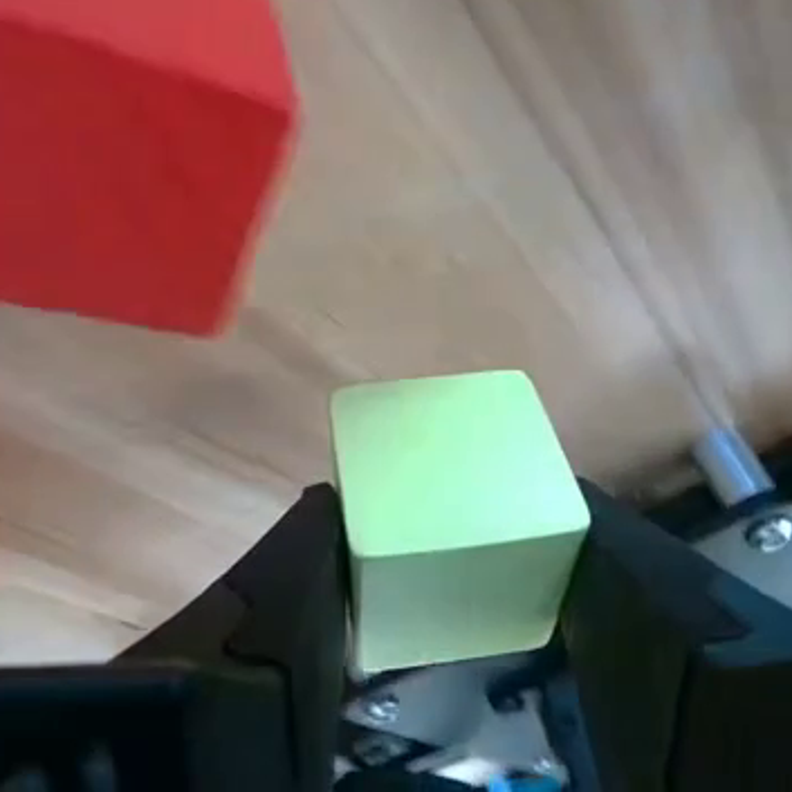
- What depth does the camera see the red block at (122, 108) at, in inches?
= 2.5
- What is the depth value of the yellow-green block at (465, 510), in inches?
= 3.4
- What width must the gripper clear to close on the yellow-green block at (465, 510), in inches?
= 1.1
